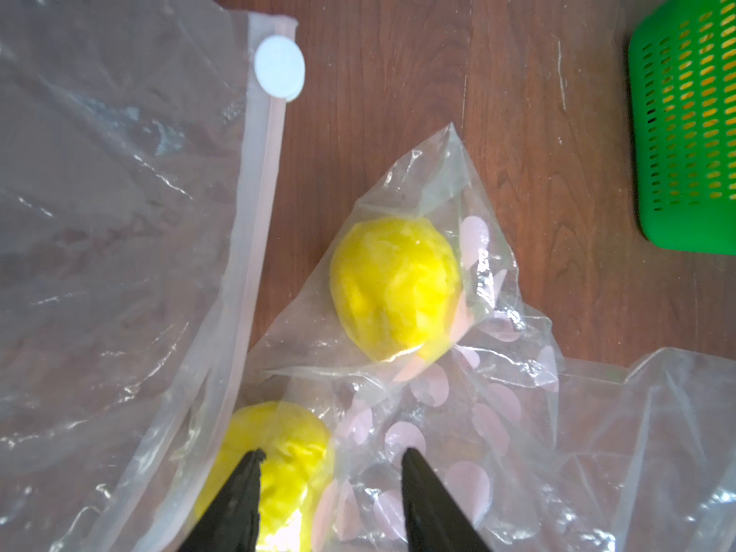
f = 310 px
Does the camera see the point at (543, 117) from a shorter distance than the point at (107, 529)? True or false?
false

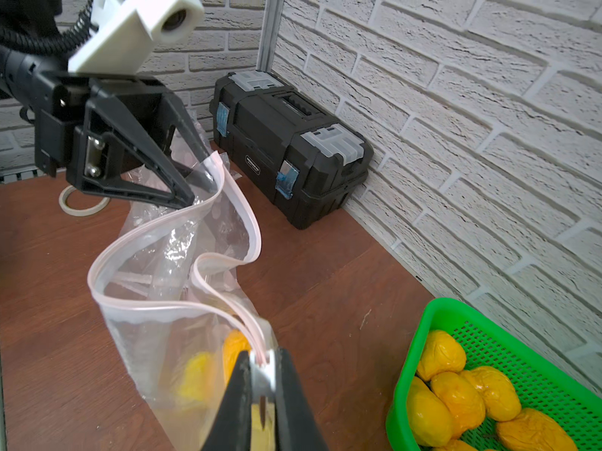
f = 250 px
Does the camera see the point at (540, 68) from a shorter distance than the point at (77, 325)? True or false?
false

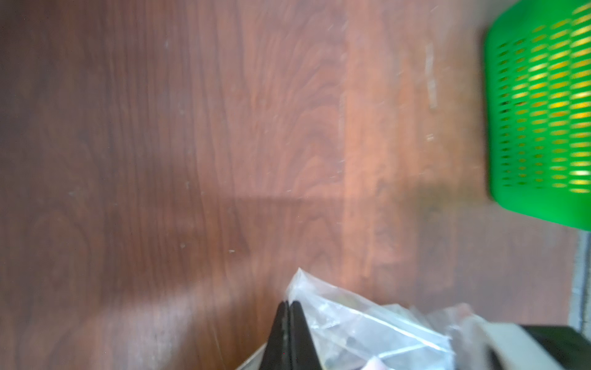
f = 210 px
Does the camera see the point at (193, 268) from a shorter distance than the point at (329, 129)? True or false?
true

